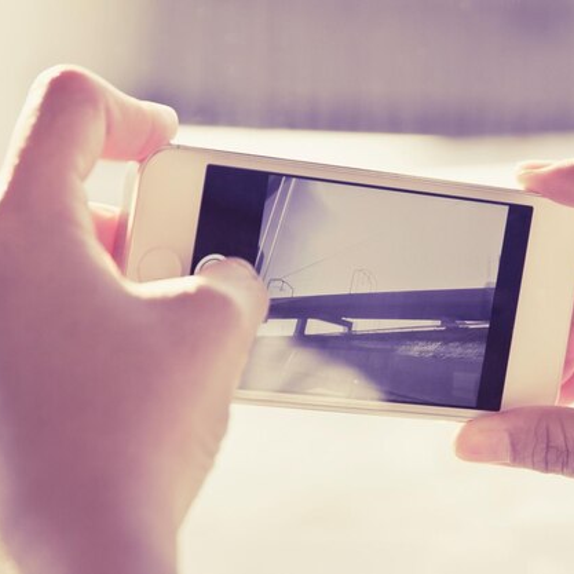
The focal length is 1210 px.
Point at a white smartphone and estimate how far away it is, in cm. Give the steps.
Location: (372, 278)
Endpoints: (128, 212), (566, 336)
Span in the image = √((566 − 128)² + (336 − 212)²) = 455 px
Actual span ≈ 12.4 cm
Distance from the camera = focal length × actual span ÷ span in the image = 1210 × 12.4 ÷ 455 = 33.0 cm
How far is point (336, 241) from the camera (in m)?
0.326
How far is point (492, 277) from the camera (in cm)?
33.9
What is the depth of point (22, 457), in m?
0.242
